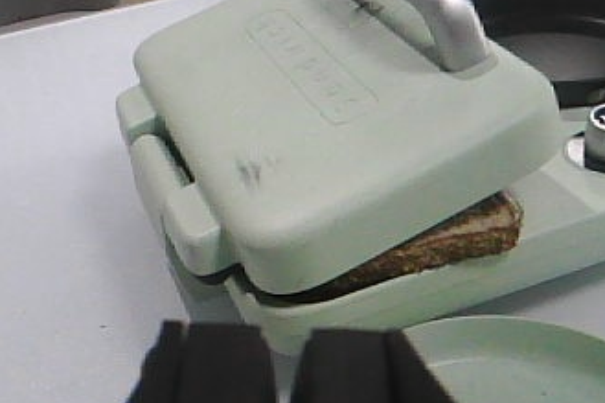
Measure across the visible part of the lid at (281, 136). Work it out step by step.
Actual size: about 18.5 cm
Opposite edges: (151, 208), (480, 29)
Apparent size = sqrt((480 - 151)^2 + (208 - 29)^2) = 375 px
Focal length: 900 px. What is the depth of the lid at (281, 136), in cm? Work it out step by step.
Depth = focal length * actual size / apparent size = 900 * 18.5 / 375 = 44.4 cm
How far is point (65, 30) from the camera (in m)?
0.871
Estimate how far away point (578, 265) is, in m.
0.455
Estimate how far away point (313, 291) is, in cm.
41.0
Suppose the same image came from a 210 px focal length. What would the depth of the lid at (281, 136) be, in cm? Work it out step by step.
Depth = focal length * actual size / apparent size = 210 * 18.5 / 375 = 10.4 cm
